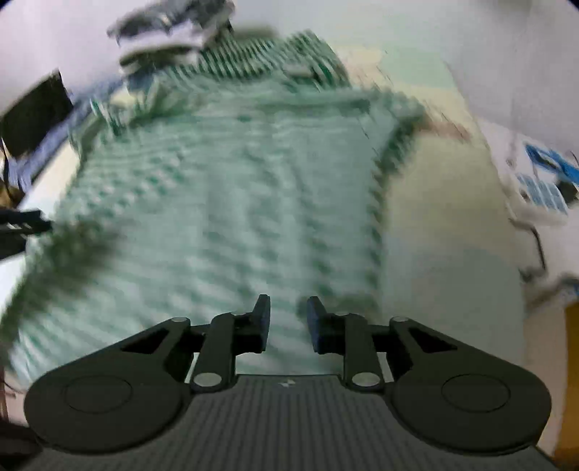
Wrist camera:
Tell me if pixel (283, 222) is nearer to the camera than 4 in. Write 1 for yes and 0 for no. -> 0
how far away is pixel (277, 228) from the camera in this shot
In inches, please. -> 9.0 in
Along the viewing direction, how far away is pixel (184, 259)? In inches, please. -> 8.6 in
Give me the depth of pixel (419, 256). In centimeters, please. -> 20.5 cm
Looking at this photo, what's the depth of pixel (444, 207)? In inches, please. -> 9.0 in
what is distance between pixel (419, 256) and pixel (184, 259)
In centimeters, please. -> 20.0 cm
